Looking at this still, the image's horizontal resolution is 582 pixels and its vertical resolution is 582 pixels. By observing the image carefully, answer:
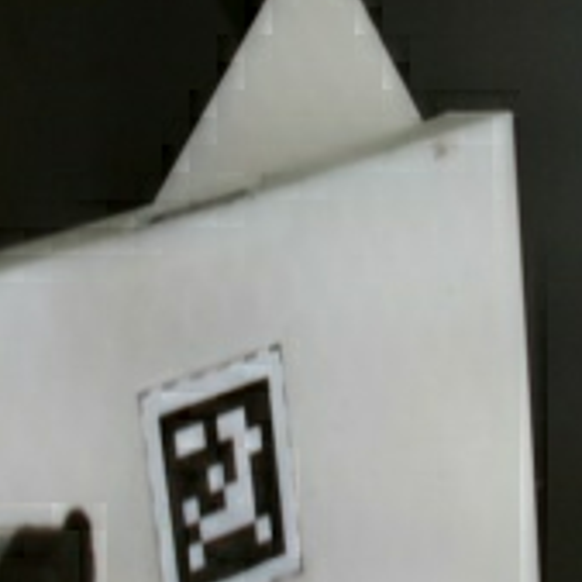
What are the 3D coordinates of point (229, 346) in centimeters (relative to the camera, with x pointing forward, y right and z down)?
(9.7, -1.1, 0.5)

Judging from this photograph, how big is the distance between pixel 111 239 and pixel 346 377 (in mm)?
43

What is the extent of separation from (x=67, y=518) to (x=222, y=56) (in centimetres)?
17.2

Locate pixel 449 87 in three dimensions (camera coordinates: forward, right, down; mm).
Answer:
(262, 78, -56)

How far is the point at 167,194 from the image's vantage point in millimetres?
123

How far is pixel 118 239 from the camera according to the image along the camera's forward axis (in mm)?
94

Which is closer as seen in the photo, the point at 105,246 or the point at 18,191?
the point at 105,246

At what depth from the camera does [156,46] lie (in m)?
0.246

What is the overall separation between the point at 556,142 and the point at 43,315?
25.4 cm

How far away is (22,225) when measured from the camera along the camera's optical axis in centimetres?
24.8

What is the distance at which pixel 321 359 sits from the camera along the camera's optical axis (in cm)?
9.9

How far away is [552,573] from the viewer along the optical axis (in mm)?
297

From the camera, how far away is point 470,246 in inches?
3.91

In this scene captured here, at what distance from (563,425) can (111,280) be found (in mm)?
267

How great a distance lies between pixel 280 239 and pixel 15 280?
1.71 inches

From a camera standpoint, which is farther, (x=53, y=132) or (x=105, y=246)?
(x=53, y=132)

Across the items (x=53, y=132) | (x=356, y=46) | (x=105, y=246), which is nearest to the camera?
(x=105, y=246)

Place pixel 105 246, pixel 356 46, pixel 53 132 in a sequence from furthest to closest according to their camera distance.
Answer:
pixel 53 132 > pixel 356 46 > pixel 105 246

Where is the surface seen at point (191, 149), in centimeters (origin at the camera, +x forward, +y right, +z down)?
(12.3, -2.2, -1.8)

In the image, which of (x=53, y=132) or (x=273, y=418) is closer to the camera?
(x=273, y=418)

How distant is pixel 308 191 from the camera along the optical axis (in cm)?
9.6

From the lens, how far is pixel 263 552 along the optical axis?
0.102m
